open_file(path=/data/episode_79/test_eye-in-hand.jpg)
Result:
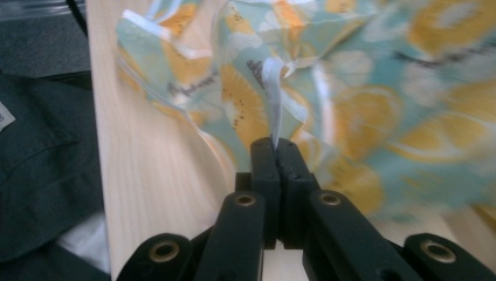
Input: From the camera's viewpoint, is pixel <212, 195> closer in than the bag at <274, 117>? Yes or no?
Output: no
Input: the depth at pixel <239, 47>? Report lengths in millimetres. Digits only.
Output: 136
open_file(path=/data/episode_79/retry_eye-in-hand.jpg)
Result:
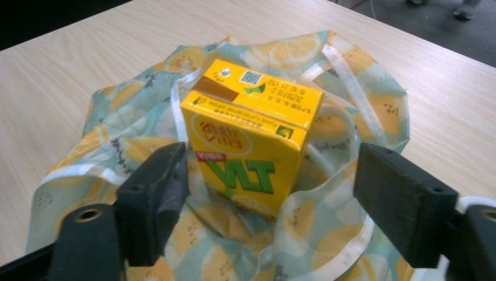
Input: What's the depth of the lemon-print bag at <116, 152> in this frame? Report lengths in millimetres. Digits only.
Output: 156
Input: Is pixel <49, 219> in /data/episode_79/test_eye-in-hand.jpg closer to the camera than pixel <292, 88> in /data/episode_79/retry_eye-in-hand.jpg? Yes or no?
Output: no
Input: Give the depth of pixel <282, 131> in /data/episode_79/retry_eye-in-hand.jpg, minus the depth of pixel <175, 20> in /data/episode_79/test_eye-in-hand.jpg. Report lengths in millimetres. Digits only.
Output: -77
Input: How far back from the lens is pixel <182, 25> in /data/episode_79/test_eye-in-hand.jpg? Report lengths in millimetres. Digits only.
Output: 191
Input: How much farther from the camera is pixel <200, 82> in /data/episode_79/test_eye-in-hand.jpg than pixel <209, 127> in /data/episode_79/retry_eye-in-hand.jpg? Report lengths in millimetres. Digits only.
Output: 37
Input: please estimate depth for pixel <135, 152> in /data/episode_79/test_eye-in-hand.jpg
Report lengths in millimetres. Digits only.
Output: 144
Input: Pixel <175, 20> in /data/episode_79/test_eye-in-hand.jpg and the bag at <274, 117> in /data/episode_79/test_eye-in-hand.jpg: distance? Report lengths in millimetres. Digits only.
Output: 133
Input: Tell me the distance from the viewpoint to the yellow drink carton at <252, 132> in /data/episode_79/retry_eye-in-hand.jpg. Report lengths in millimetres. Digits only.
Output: 118
